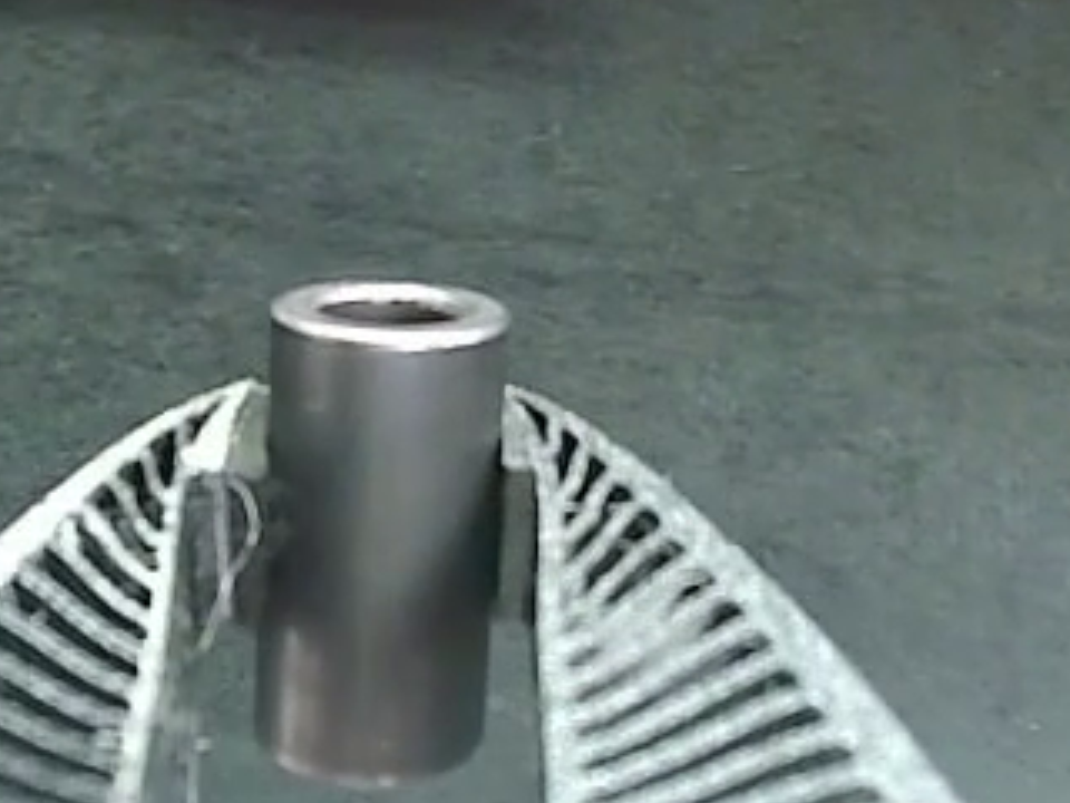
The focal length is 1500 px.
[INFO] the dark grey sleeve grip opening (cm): 2
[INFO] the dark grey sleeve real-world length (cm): 4
